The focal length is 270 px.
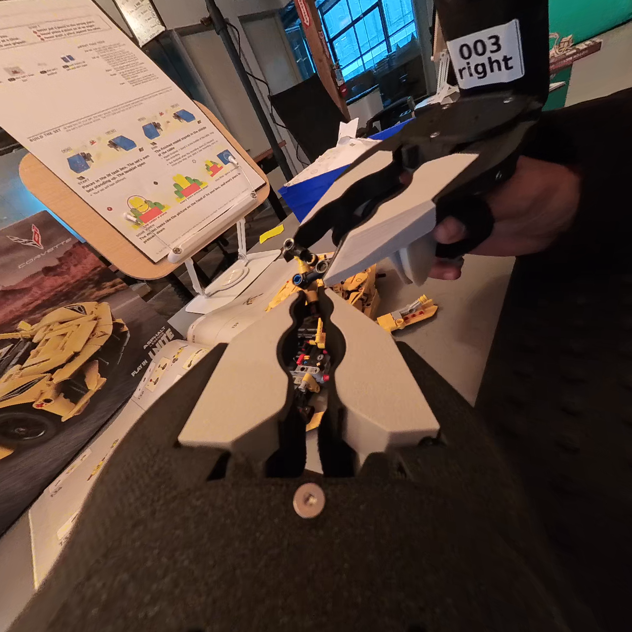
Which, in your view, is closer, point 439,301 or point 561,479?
point 561,479

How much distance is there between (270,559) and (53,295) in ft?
1.56

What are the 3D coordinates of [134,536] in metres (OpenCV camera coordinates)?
(-0.031, 0.037, 0.045)

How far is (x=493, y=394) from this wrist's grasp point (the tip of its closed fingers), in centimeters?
13.6

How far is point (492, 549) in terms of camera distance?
4.4 cm

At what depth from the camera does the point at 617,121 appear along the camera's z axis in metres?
0.18

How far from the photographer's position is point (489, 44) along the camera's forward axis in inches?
5.63

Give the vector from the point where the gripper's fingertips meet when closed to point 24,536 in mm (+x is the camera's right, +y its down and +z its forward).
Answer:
(-325, 259, 142)

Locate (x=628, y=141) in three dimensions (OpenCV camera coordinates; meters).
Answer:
(0.210, -0.117, 0.178)

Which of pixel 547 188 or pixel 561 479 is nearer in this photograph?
pixel 561 479

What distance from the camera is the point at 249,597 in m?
0.04

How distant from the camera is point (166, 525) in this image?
0.152 feet

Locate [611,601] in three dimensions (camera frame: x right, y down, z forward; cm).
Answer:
(10.9, 10.6, 9.8)

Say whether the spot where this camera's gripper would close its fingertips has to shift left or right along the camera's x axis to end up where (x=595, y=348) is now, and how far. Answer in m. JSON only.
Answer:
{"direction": "right", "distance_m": 0.171}

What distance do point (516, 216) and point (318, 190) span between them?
48.2cm

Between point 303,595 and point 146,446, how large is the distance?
0.05 metres

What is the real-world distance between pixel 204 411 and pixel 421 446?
5.6 cm

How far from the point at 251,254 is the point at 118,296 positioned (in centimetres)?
34.3

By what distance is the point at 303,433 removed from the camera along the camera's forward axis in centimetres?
23.1

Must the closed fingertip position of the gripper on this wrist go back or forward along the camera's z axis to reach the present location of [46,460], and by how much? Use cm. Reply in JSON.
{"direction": "forward", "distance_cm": 18.8}

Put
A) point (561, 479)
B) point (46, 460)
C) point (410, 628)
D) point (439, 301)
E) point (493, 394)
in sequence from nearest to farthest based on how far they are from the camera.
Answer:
point (410, 628) → point (561, 479) → point (493, 394) → point (439, 301) → point (46, 460)

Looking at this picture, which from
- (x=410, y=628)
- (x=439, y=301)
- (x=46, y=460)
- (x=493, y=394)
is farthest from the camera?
(x=46, y=460)

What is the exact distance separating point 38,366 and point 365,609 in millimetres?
476

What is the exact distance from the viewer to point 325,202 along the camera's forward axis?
0.17 meters

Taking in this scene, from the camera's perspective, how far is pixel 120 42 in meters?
0.48

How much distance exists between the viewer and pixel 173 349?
0.41m

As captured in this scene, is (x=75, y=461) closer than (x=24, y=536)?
No
